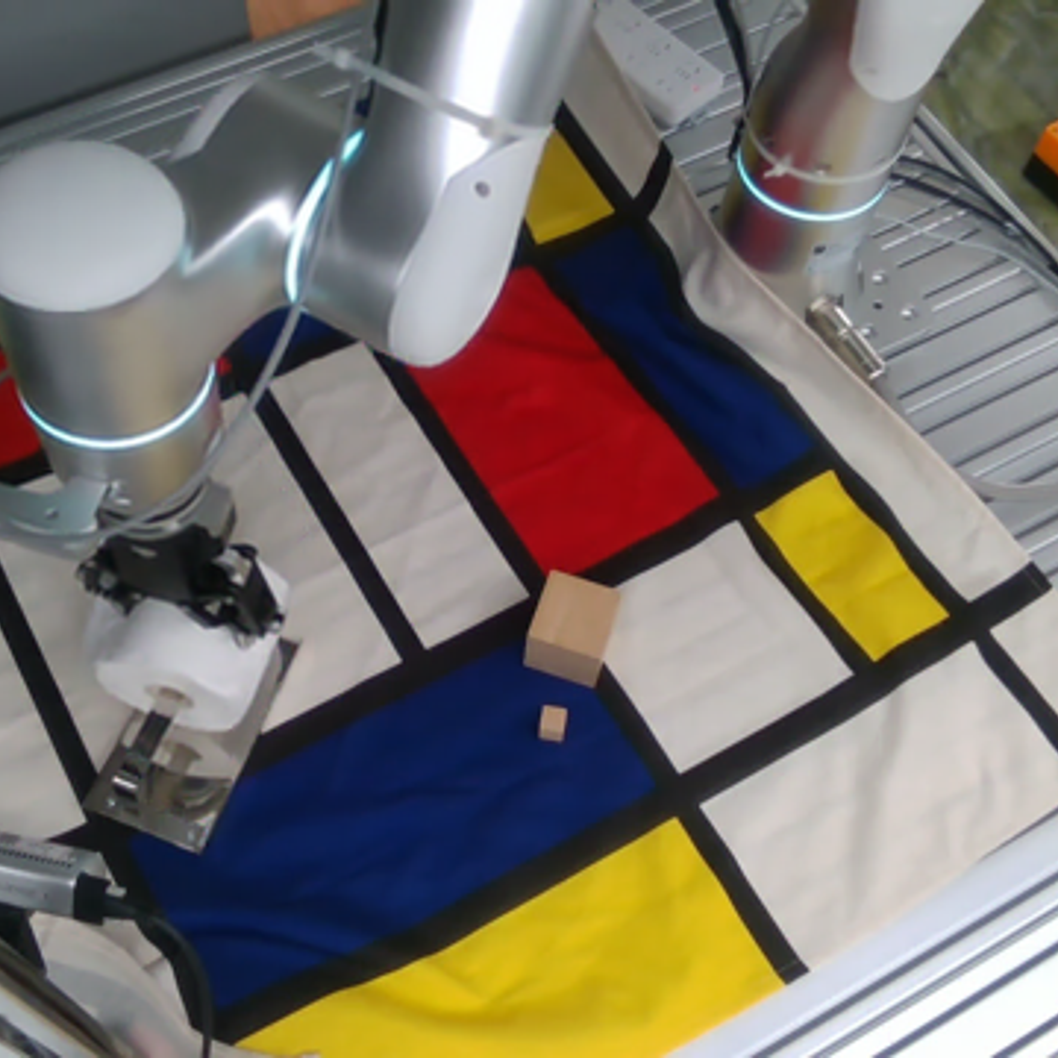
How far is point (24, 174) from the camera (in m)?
0.56
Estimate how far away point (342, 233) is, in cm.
64.3
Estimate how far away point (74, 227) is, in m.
0.56
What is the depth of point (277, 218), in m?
0.64
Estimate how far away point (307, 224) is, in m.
0.65
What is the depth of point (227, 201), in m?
0.62
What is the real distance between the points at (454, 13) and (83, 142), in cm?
17.3
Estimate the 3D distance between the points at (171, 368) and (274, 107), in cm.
13.8
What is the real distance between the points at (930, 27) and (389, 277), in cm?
49.3
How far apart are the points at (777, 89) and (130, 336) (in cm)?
60.3
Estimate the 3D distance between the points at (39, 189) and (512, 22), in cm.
21.9
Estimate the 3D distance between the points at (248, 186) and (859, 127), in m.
0.55
